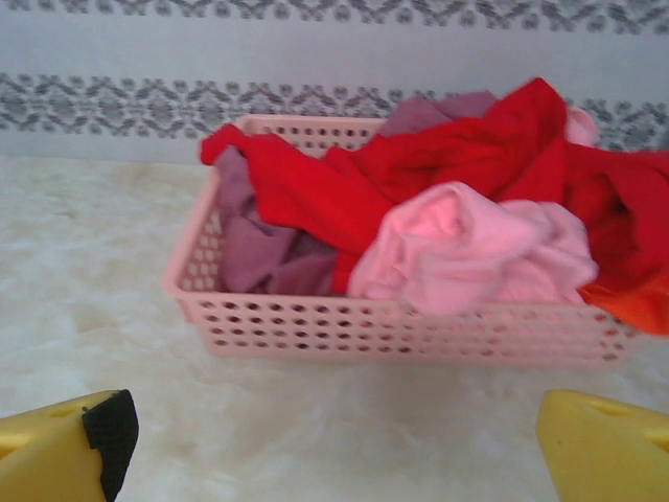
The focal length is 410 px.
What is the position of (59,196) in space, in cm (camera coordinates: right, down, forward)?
(-31.4, -6.8, 46.3)

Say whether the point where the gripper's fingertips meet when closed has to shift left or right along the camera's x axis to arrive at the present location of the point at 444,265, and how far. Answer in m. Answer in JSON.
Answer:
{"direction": "right", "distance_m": 0.065}

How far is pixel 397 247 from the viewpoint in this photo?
28.1 cm

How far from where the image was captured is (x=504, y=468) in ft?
0.84

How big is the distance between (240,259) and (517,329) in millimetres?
200

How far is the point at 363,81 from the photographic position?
1.428 ft

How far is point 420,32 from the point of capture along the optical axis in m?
0.40

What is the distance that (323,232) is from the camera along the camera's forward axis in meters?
0.30

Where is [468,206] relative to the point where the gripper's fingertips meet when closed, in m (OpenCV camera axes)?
(0.083, -0.066, 0.163)

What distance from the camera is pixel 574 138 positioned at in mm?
356

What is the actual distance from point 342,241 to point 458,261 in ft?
0.30

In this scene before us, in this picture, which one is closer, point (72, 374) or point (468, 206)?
point (468, 206)

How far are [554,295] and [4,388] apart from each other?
0.38 m

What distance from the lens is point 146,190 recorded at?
1.551 ft

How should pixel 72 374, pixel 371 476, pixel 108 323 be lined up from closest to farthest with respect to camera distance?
1. pixel 371 476
2. pixel 72 374
3. pixel 108 323

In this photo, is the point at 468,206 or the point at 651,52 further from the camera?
the point at 651,52

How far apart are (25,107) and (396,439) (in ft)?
1.79

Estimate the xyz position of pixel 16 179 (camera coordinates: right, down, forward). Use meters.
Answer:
(-0.381, -0.091, 0.487)

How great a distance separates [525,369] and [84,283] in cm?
37.9

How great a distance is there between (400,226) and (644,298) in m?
0.15

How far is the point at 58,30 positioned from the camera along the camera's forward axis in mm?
423

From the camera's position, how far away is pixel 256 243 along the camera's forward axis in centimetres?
30.1

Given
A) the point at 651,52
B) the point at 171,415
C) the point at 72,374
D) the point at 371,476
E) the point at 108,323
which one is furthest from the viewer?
the point at 651,52

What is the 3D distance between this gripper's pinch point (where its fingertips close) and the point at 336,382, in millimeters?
214

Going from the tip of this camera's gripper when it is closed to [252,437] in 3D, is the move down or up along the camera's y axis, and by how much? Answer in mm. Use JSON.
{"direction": "down", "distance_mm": 84}

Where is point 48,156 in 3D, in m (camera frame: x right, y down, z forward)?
(-0.369, -0.128, 0.524)
